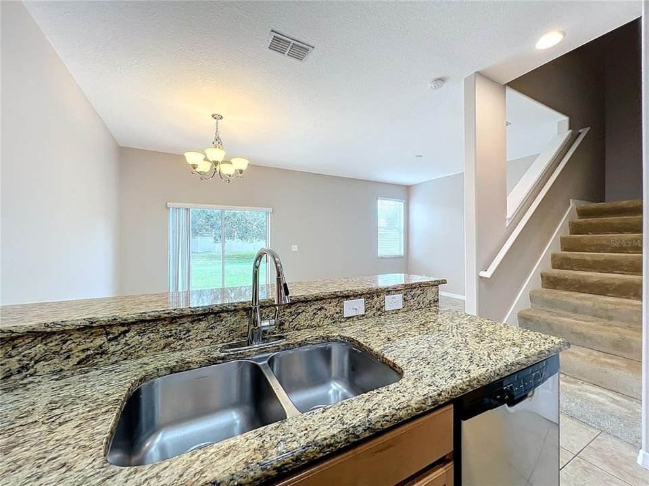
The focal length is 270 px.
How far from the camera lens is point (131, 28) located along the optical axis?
5.90ft

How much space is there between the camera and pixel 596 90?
3908 millimetres

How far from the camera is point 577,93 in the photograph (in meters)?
3.53

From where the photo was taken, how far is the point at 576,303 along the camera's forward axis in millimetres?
2312

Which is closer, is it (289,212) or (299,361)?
(299,361)

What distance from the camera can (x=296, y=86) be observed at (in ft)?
8.16

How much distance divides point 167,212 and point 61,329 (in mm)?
4095

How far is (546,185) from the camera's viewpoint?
290 centimetres

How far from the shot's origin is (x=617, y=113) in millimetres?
3951

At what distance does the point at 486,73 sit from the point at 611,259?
2.03m

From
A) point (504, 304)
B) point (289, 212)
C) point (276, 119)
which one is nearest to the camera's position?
point (504, 304)

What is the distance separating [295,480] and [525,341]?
96cm

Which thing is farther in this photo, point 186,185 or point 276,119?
point 186,185

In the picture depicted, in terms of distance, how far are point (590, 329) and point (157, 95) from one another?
4.20 meters

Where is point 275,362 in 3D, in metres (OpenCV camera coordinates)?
(-0.18, 0.44, 1.00)

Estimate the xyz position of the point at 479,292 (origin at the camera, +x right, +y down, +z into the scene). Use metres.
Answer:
(1.29, 0.41, 2.27)

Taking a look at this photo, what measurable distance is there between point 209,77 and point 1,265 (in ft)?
6.32

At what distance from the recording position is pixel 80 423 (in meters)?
0.59

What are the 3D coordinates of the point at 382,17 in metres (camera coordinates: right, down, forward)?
(0.37, -1.43, 1.73)

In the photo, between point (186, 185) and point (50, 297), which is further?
point (186, 185)

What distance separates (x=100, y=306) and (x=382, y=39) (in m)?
2.27

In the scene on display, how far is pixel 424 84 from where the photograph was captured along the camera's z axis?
8.05 ft

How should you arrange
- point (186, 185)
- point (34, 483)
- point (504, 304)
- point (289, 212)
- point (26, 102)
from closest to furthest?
1. point (34, 483)
2. point (26, 102)
3. point (504, 304)
4. point (186, 185)
5. point (289, 212)
